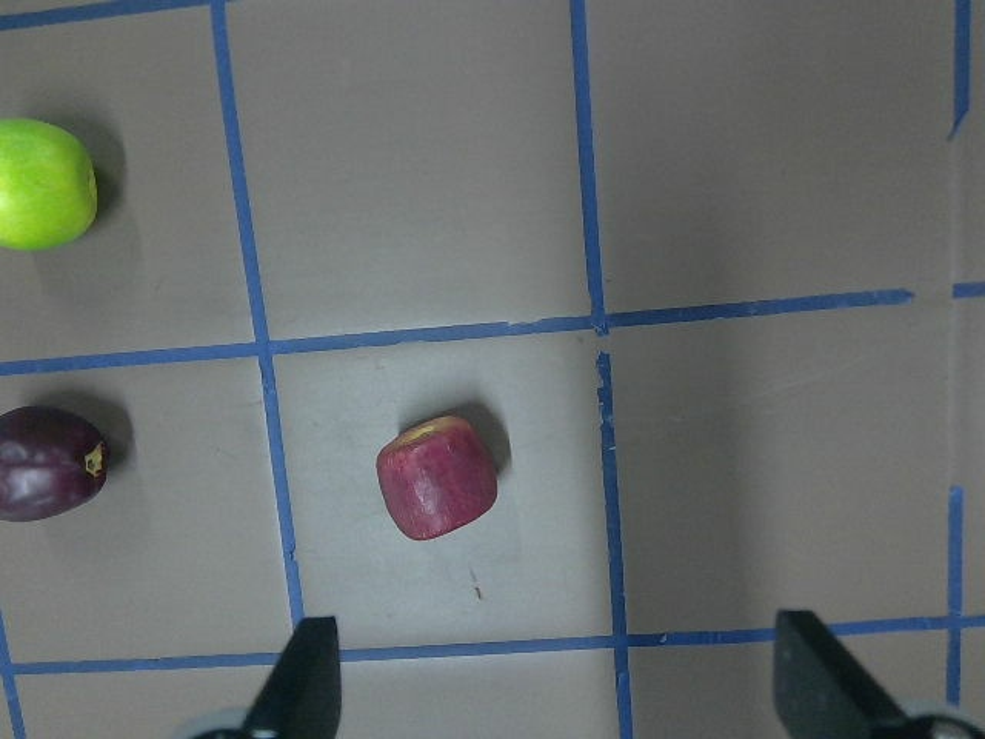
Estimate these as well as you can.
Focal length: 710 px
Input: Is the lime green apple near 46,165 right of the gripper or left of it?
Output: left
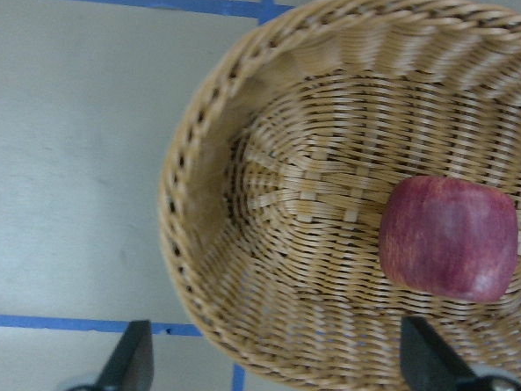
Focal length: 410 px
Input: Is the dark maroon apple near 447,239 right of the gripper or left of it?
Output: right
